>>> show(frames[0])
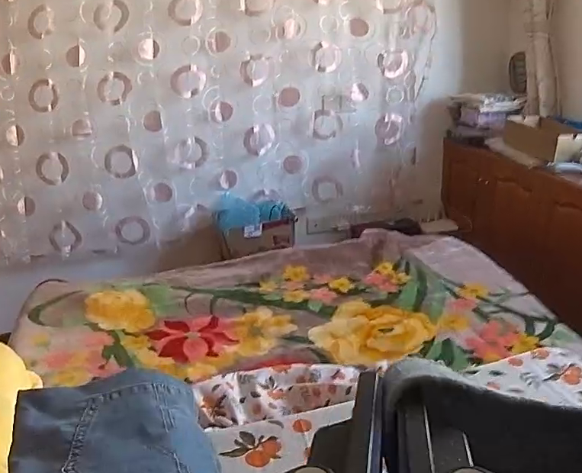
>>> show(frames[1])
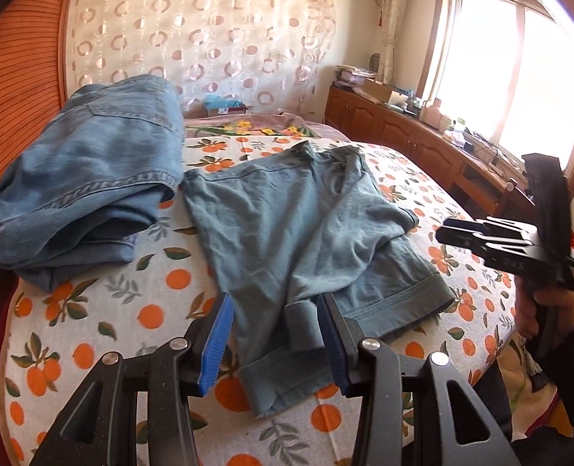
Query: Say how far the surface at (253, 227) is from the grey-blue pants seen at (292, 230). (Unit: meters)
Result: Approximately 0.04 meters.
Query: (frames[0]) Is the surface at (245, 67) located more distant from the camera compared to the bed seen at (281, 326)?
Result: Yes.
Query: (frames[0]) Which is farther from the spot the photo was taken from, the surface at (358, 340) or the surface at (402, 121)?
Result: The surface at (402, 121).
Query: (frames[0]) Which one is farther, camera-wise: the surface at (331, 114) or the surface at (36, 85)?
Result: The surface at (331, 114).
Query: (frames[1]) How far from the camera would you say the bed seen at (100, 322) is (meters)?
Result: Approximately 0.13 meters.
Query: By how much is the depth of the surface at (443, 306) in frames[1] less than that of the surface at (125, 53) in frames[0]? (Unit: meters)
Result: 1.65 meters.
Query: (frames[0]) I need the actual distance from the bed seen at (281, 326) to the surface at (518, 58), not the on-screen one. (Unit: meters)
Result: Approximately 2.03 meters.
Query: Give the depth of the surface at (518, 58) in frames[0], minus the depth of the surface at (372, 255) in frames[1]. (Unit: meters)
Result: 2.02 meters.
